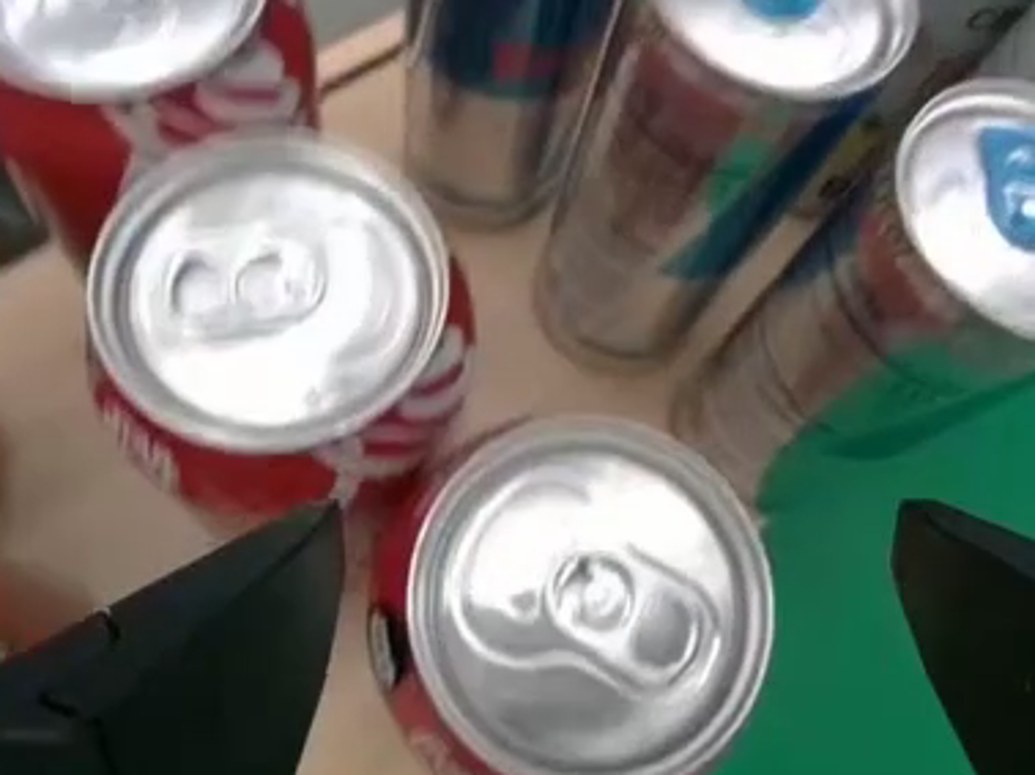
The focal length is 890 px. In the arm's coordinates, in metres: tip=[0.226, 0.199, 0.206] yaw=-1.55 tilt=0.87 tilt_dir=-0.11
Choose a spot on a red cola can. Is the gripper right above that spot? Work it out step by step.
Red cola can: pixel (277, 294)
Spot straight below the gripper: (589, 588)
Gap right in the picture ~ -0.049 m
Gap up in the picture ~ 0.042 m
Picture right, in the arm's axes = (cos(yaw), sin(yaw)) = (cos(-1.55), sin(-1.55)) = (0.021, -1.000)
Picture up, in the arm's axes = (-sin(yaw), cos(yaw)) = (1.000, 0.021)
Move = gap right * picture right + gap up * picture up = -0.049 * (0.021, -1.000) + 0.042 * (1.000, 0.021) = (0.041, 0.050) m
Target = tip + move = (0.226, 0.199) + (0.041, 0.050) = (0.267, 0.249) m
Distance to move = sqrt(0.041**2 + 0.050**2) = 0.065 m
Lined up (within 0.02 m)? 0.065 >= 0.02, so no
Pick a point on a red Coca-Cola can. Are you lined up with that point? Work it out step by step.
Red Coca-Cola can: pixel (121, 6)
Spot straight below the gripper: (589, 588)
Gap right in the picture ~ -0.080 m
Gap up in the picture ~ 0.089 m
Picture right, in the arm's axes = (cos(yaw), sin(yaw)) = (cos(-1.55), sin(-1.55)) = (0.021, -1.000)
Picture up, in the arm's axes = (-sin(yaw), cos(yaw)) = (1.000, 0.021)
Move = gap right * picture right + gap up * picture up = -0.080 * (0.021, -1.000) + 0.089 * (1.000, 0.021) = (0.087, 0.082) m
Target = tip + move = (0.226, 0.199) + (0.087, 0.082) = (0.313, 0.281) m
Distance to move = sqrt(0.087**2 + 0.082**2) = 0.120 m
Lined up (within 0.02 m)? 0.120 >= 0.02, so no
